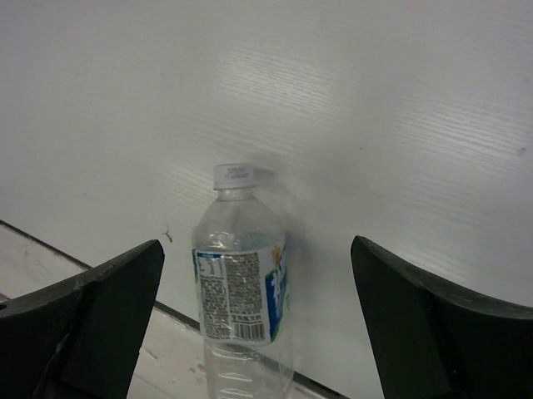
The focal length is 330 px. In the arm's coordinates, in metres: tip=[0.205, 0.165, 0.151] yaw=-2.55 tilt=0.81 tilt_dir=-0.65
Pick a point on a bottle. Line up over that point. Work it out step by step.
Bottle: pixel (239, 258)
Going straight down, the gripper lands at: (310, 208)
Error right in the picture ≈ -0.034 m
Error up in the picture ≈ -0.026 m
Picture right, in the arm's axes = (cos(yaw), sin(yaw)) = (cos(-2.55), sin(-2.55)) = (-0.830, -0.558)
Picture up, in the arm's axes = (-sin(yaw), cos(yaw)) = (0.558, -0.830)
Move = error right * picture right + error up * picture up = -0.034 * (-0.830, -0.558) + (-0.026) * (0.558, -0.830) = (0.014, 0.041) m
Target = tip + move = (0.205, 0.165) + (0.014, 0.041) = (0.219, 0.206) m
Length of the move = sqrt(0.014^2 + 0.041^2) = 0.043 m
Lined up before the move (within 0.02 m)? 0.043 >= 0.02, so no
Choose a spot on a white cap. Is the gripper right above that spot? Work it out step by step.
White cap: pixel (230, 176)
Going straight down, the gripper lands at: (310, 208)
Error right in the picture ≈ -0.048 m
Error up in the picture ≈ 0.027 m
Picture right, in the arm's axes = (cos(yaw), sin(yaw)) = (cos(-2.55), sin(-2.55)) = (-0.830, -0.558)
Picture up, in the arm's axes = (-sin(yaw), cos(yaw)) = (0.558, -0.830)
Move = error right * picture right + error up * picture up = -0.048 * (-0.830, -0.558) + 0.027 * (0.558, -0.830) = (0.055, 0.004) m
Target = tip + move = (0.205, 0.165) + (0.055, 0.004) = (0.260, 0.169) m
Length of the move = sqrt(0.055^2 + 0.004^2) = 0.055 m
Lined up (within 0.02 m)? 0.055 >= 0.02, so no
